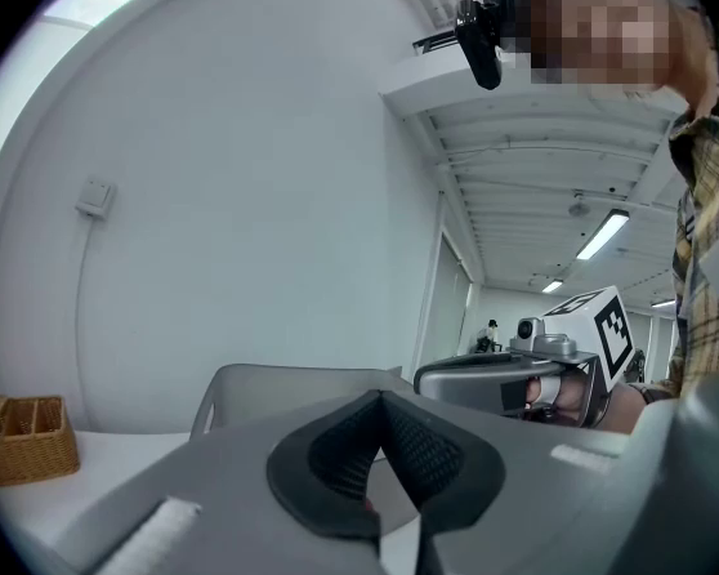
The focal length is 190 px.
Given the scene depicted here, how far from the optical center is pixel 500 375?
0.344ft

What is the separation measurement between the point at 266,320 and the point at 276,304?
0.203 feet

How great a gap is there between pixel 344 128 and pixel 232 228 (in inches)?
26.28

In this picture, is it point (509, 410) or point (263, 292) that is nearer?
point (509, 410)

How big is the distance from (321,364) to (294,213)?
0.618m

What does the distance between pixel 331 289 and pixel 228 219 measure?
46.3cm

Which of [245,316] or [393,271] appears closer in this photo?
[245,316]

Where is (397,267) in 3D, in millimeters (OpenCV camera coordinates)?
(243, -131, 1233)

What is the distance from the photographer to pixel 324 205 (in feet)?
2.447

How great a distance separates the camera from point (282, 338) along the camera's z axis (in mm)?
666

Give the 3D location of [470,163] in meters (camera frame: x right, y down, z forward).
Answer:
(0.981, -1.153, 1.447)

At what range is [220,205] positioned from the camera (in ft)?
1.549

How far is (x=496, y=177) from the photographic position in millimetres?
1473

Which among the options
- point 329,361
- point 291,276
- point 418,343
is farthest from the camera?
point 418,343

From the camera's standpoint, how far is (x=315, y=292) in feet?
2.495

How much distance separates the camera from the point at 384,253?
1102mm

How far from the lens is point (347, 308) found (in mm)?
914

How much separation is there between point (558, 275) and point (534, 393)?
4787 millimetres

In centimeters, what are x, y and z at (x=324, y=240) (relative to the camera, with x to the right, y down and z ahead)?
(-14.2, -18.8, 76.7)

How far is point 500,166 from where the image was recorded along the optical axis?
1339 millimetres

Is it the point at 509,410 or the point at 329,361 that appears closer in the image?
the point at 509,410

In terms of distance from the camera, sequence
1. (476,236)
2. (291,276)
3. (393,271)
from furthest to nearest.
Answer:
(476,236)
(393,271)
(291,276)

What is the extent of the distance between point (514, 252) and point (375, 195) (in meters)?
3.107
